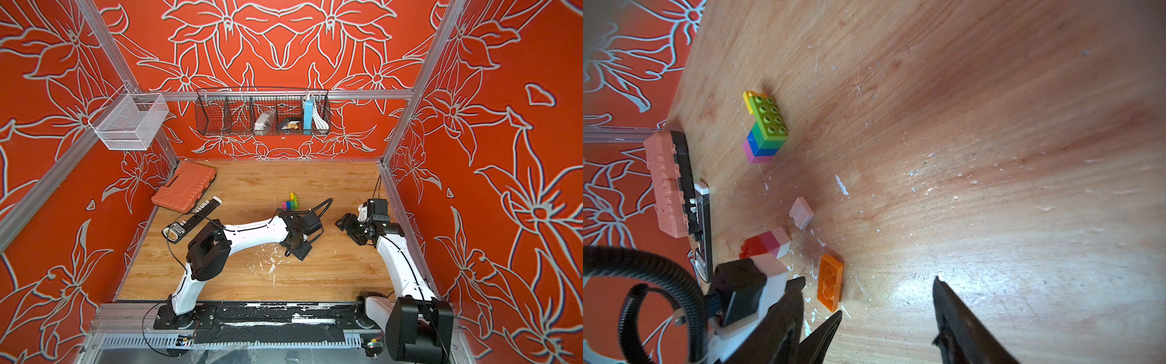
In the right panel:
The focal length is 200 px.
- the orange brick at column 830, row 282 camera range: 26 cm
